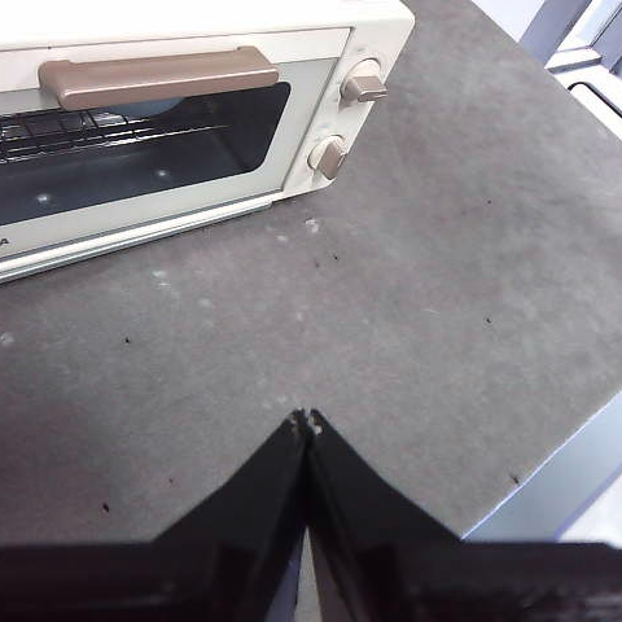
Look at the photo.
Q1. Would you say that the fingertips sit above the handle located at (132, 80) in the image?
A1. No.

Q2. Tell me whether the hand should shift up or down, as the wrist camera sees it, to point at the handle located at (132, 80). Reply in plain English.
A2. Up, as the camera sees it.

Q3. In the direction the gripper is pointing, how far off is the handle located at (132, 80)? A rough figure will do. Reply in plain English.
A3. It's 23 centimetres.

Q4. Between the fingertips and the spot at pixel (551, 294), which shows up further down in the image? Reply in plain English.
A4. The fingertips are further down in the image.

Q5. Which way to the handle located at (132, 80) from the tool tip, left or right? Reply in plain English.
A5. From what I can see, left.

